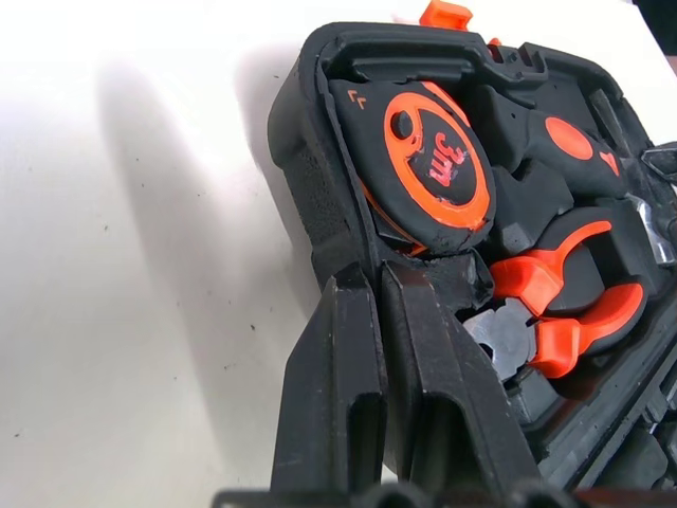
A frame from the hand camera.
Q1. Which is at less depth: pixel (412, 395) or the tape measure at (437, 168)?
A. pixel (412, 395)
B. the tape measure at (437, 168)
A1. A

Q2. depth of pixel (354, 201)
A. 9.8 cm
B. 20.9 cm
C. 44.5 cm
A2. A

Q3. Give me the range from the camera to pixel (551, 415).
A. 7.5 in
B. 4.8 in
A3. B

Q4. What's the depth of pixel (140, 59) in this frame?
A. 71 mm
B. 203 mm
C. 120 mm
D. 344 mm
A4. C

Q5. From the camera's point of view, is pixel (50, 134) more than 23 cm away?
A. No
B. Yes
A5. A

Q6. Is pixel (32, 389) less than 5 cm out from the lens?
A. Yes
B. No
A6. B

